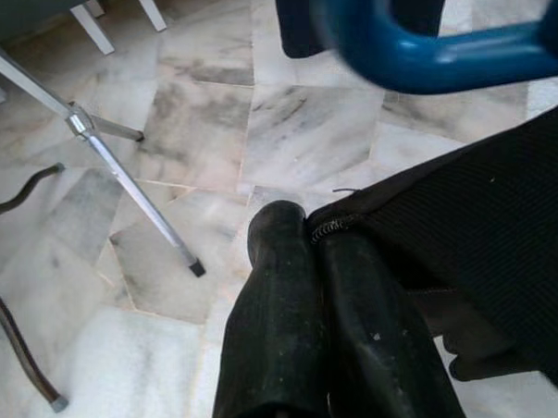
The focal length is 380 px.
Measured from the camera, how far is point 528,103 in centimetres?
83.1

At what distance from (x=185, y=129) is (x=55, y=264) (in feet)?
1.512

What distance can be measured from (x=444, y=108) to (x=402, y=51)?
2.838ft

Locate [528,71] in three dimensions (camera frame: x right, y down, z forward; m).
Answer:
(0.069, -0.038, 0.101)

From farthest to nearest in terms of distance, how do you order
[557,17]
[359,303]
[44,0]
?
[44,0] > [557,17] > [359,303]

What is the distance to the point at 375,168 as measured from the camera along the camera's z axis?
830 millimetres

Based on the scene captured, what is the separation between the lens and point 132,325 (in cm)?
78.7

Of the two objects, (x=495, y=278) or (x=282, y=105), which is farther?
(x=282, y=105)

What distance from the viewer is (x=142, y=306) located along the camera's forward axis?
802mm

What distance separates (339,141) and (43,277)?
0.772 meters

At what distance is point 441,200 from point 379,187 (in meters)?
0.018

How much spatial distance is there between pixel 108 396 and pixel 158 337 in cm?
14.3

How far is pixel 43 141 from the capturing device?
1.102 meters

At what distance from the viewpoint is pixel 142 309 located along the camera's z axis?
0.799m

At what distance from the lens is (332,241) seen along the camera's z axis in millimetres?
75

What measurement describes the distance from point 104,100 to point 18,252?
0.496 meters

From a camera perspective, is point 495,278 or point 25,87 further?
point 25,87

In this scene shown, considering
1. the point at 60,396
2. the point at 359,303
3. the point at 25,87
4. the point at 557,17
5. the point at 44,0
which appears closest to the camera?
the point at 359,303

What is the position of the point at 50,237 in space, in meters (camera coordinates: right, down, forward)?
(-0.575, 0.071, 0.935)

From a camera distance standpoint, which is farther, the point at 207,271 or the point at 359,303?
the point at 207,271

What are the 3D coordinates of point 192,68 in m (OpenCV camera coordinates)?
(-0.260, -0.417, 1.107)

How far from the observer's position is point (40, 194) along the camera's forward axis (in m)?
1.007

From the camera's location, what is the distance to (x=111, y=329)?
79.3 centimetres
